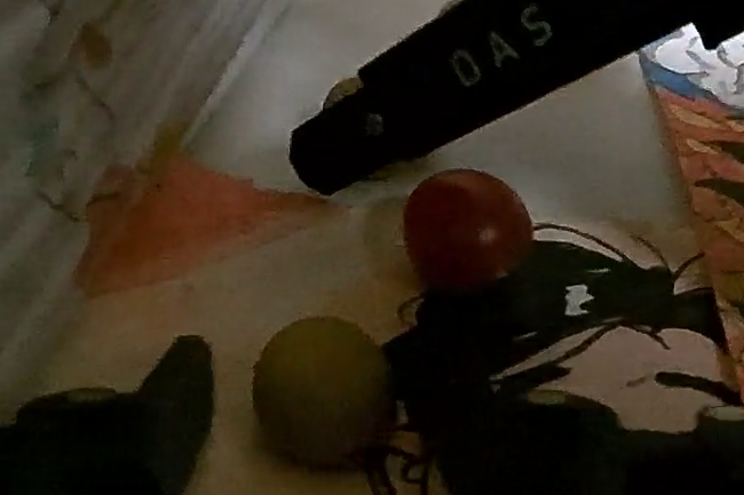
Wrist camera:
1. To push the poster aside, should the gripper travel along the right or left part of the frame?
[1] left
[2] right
[1] left
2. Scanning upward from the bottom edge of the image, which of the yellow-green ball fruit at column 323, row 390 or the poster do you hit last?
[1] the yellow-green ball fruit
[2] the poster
[2] the poster
